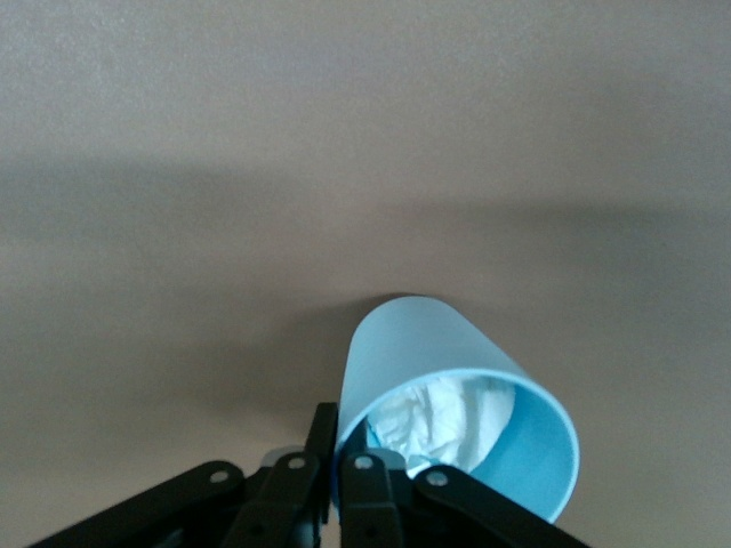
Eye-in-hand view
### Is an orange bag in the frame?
No

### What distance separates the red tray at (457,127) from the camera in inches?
Not in this picture

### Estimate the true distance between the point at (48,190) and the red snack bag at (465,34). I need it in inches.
Not visible

